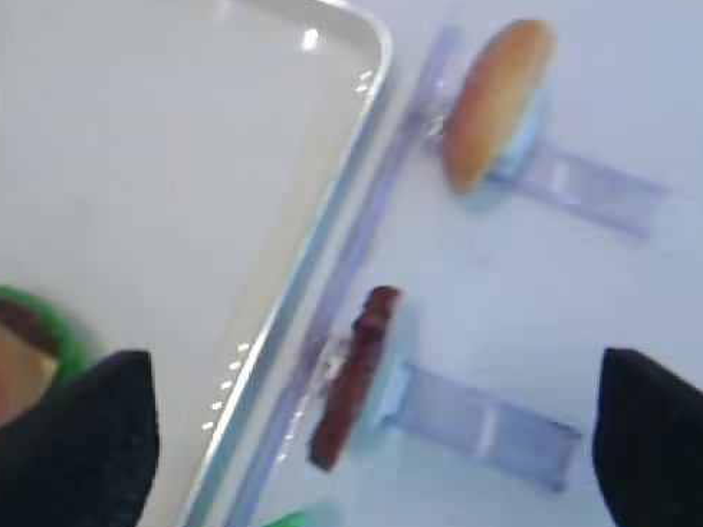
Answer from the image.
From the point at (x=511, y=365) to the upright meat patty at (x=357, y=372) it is 13.0cm.
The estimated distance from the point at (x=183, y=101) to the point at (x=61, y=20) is 9.1cm.
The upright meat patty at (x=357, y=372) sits 30.3cm from the camera.
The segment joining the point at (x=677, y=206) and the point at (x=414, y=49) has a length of 18.3cm.
